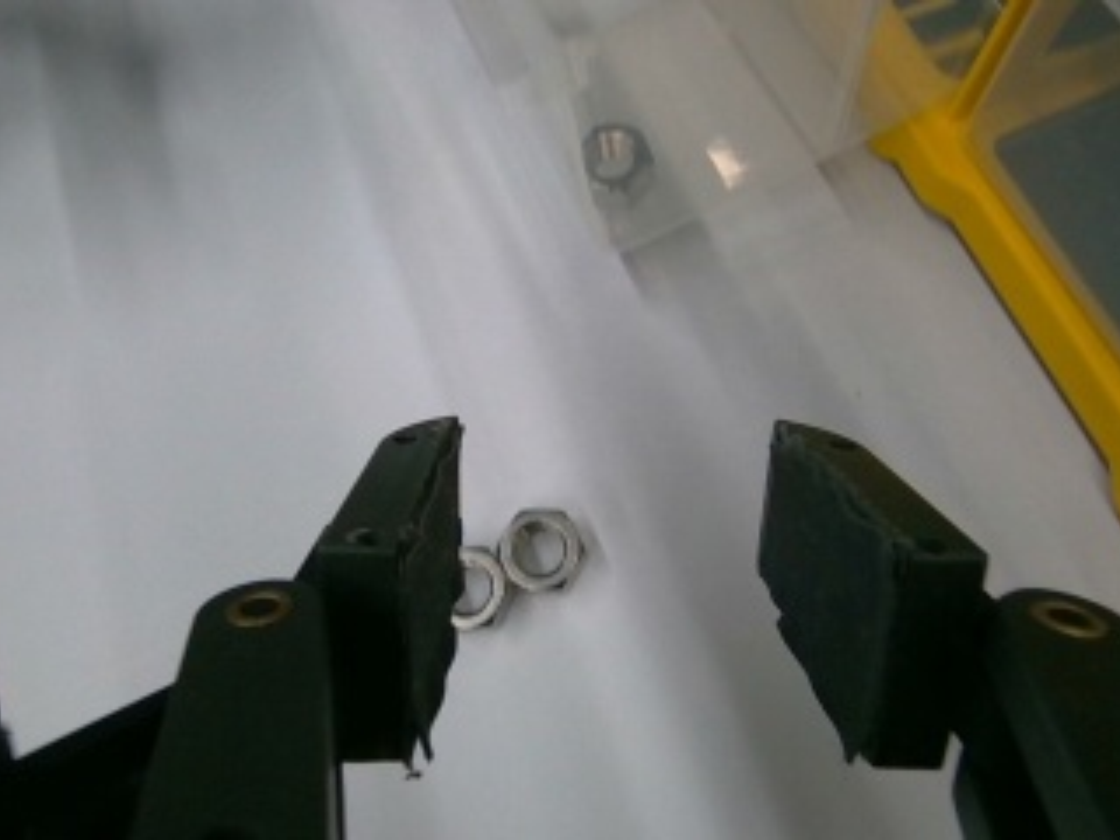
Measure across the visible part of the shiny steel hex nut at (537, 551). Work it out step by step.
True span: about 2.2 cm
Edge pixels: (498, 551), (582, 551)
Span in pixels = 582 - 498 = 84 px
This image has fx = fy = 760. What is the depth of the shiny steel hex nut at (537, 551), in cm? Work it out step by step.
Distance from the camera = focal length * true span / span in pixels = 760 * 2.2 / 84 = 19.9 cm
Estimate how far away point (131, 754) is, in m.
0.063
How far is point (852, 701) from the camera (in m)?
0.077
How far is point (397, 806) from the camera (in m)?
0.194
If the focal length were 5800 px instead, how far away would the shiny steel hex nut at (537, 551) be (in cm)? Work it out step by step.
Distance from the camera = focal length * true span / span in pixels = 5800 * 2.2 / 84 = 151.9 cm
